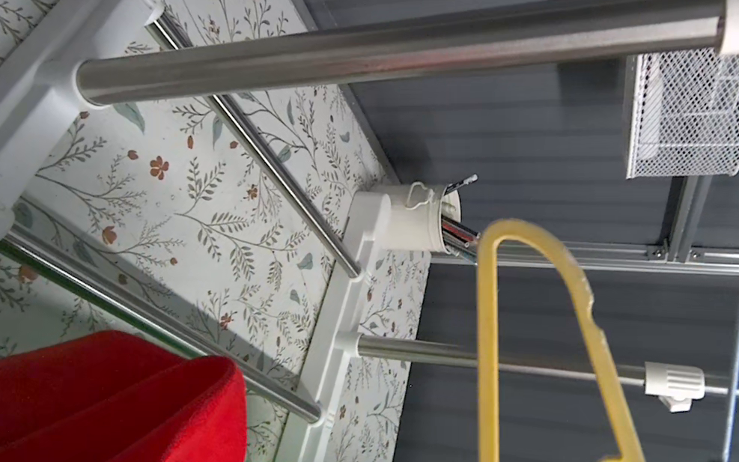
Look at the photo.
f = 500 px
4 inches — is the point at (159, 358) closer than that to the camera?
no
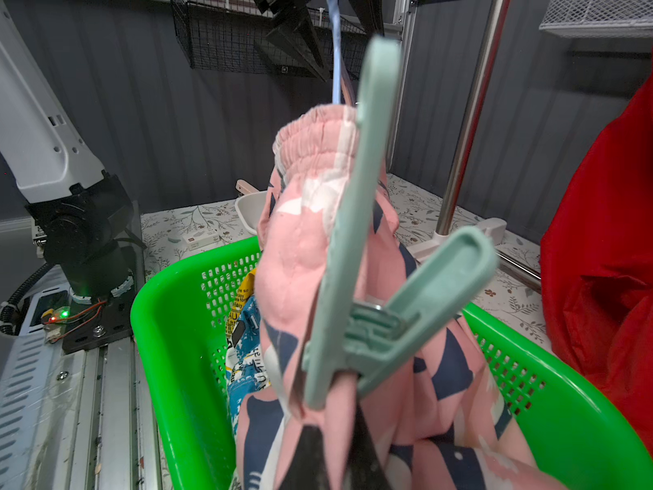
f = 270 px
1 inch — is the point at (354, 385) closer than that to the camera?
no
